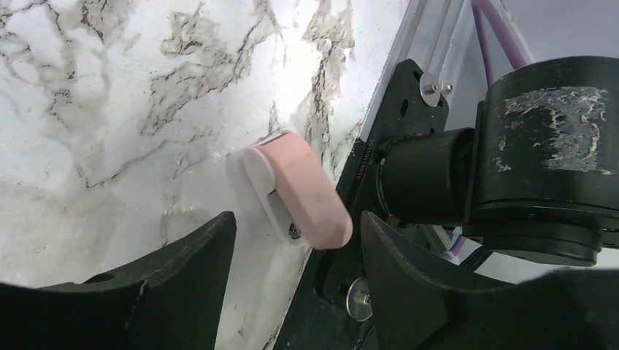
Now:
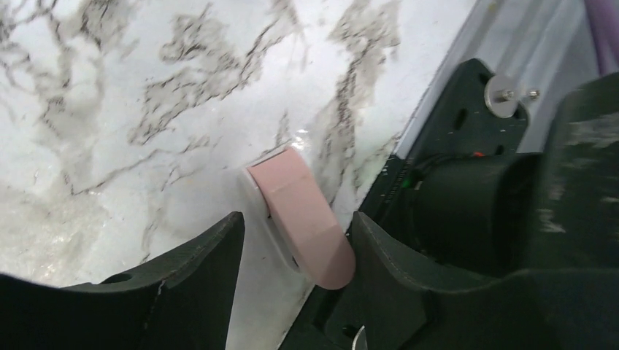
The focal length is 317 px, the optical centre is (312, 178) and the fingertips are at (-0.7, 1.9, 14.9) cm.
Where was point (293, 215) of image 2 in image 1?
[301, 186]
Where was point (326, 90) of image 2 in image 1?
[304, 84]
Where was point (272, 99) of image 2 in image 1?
[262, 92]
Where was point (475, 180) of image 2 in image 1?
[432, 150]
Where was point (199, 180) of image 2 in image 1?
[206, 167]
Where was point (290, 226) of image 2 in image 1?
[303, 197]
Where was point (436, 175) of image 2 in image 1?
[395, 151]
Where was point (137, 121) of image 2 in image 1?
[145, 112]
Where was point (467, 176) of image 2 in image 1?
[423, 150]
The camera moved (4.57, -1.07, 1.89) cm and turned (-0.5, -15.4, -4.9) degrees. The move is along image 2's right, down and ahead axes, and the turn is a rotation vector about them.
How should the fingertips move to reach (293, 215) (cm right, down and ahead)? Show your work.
Same point in image 1: (301, 186)
Lens distortion: small
Without the rotation = (301, 186) rotated by (0.5, 15.4, 4.9) degrees = (387, 186)
Shift in x = 387 − 293 = 94 px
Pixels from centre = 387 − 312 = 75 px
Depth = (focal length × move right − pixels from centre × move ahead) / shift = (317 × 4.57 − 75 × 1.89) / 94 = (1448.69 − 141.75) / 94 = 1306.94 / 94 = 13.9 cm
Right of the camera = (x − centre x) × depth / focal length = (293 − 312) × 13.9 / 317 = -0.8 cm
Down from the camera = (y − centre y) × depth / focal length = (215 − 178) × 13.9 / 317 = 1.6 cm
Offset = (right, down, depth) − fingertips = (-0.8, 1.6, 13.9) − (-0.7, 1.9, 14.9) = (-0.1, -0.3, -1.0) cm
Between the fingers? yes
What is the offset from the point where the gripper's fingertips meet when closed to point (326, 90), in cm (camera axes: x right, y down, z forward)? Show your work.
Same point in image 1: (304, 84)
Lens distortion: small
Without the rotation = (304, 84) rotated by (0.5, 15.4, 4.9) degrees = (399, 81)
Shift in x = 399 − 326 = 73 px
Pixels from centre = 399 − 312 = 87 px
Depth = (focal length × move right − pixels from centre × move ahead) / shift = (317 × 4.57 − 87 × 1.89) / 73 = (1448.69 − 164.43) / 73 = 1284.26 / 73 = 17.6 cm
Right of the camera = (x − centre x) × depth / focal length = (326 − 312) × 17.6 / 317 = 0.8 cm
Down from the camera = (y − centre y) × depth / focal length = (90 − 178) × 17.6 / 317 = -4.9 cm
Offset = (right, down, depth) − fingertips = (0.8, -4.9, 17.6) − (-0.7, 1.9, 14.9) = (1.5, -6.8, 2.7) cm
Between the fingers? no
